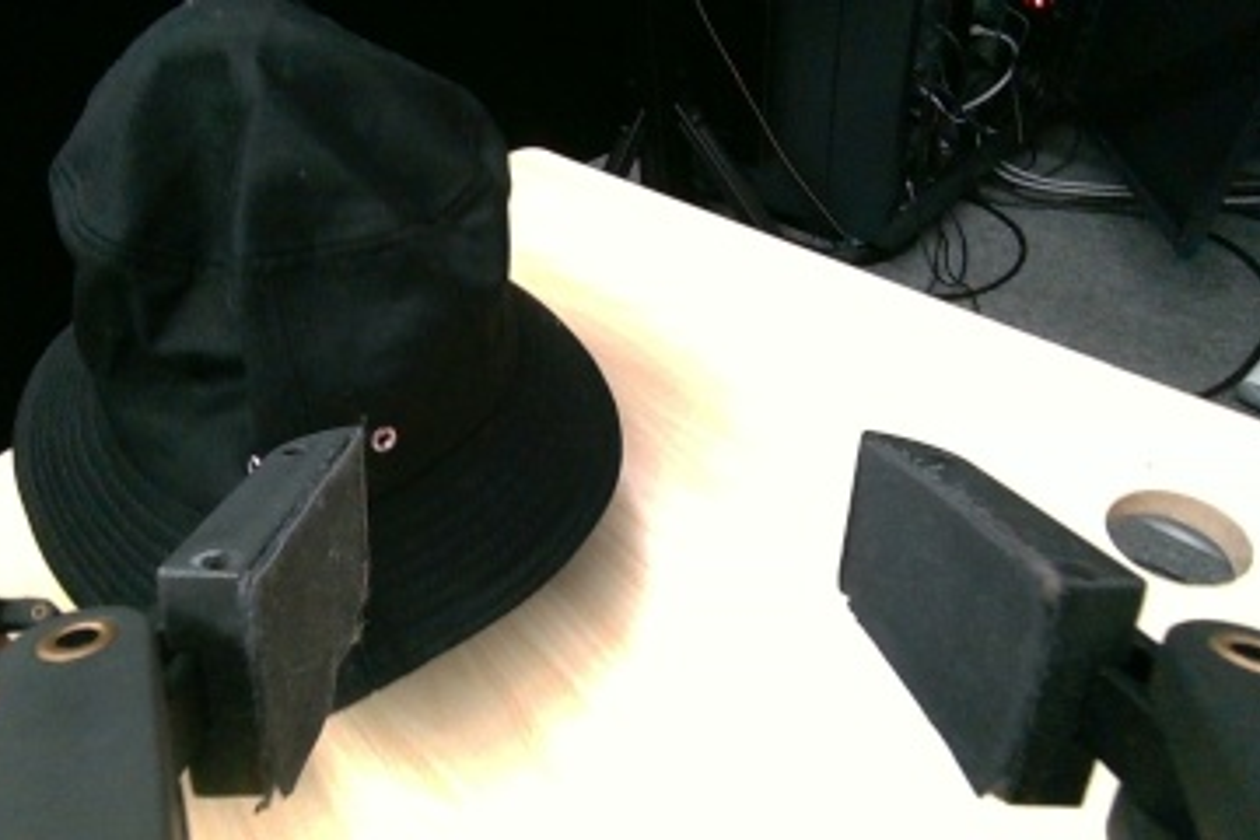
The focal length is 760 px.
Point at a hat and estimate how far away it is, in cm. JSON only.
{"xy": [281, 180], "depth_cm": 21.4}
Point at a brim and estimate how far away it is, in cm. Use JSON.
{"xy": [484, 526], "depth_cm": 28.3}
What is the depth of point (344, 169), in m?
0.22
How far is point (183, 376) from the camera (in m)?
0.24
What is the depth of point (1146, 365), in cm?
119.9
